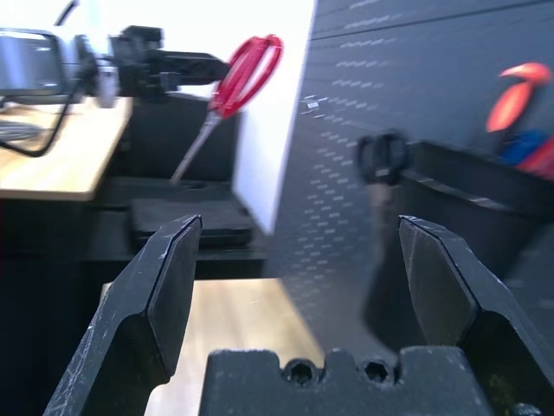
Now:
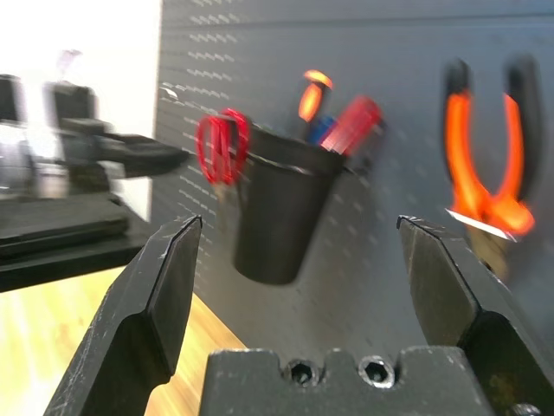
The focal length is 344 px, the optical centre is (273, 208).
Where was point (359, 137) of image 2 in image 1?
out of view
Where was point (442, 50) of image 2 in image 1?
out of view
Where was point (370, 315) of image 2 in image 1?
out of view
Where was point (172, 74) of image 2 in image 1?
[316, 85]
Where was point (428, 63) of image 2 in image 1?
out of view
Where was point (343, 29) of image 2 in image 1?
out of view
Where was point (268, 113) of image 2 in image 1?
[431, 127]
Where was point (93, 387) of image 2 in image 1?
on the gripper
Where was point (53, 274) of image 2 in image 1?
hidden
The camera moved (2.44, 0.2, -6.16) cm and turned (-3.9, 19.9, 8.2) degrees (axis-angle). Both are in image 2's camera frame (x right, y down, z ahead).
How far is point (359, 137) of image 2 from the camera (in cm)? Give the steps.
In image 1: out of view, so can't triangulate
Depth ≈ 29.8 cm
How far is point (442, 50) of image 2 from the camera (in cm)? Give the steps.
In image 1: out of view, so can't triangulate
Depth ≈ 26.1 cm
